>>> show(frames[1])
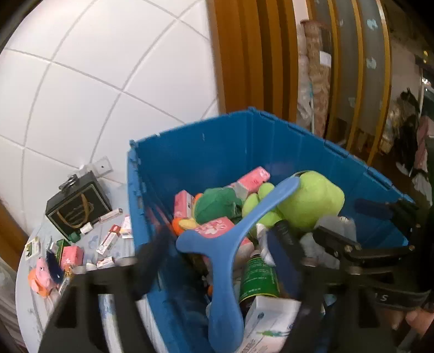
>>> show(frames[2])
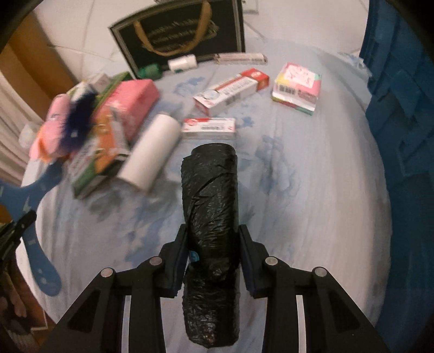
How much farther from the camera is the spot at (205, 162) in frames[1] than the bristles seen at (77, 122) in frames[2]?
15 inches
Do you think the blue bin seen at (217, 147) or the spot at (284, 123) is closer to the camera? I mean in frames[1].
the spot at (284, 123)
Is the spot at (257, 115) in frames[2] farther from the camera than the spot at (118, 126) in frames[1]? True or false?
false
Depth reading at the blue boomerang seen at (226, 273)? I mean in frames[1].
~7 inches
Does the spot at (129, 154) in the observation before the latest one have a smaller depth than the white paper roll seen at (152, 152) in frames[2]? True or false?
false
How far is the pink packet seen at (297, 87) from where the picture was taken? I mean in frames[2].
~8 inches
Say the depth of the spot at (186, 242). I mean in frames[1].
~12 inches
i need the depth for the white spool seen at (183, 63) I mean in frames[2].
~12 inches
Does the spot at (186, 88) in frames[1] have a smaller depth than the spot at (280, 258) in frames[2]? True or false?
false
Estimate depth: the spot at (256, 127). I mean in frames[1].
~21 inches
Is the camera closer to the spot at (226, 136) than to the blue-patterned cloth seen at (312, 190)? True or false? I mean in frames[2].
false
